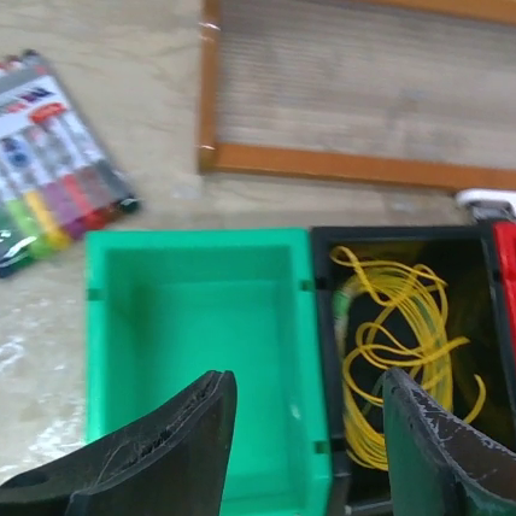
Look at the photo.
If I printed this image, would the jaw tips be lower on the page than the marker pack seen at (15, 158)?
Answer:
yes
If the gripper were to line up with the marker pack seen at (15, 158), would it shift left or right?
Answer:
left
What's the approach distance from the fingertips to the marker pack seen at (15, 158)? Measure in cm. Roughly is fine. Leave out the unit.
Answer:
22
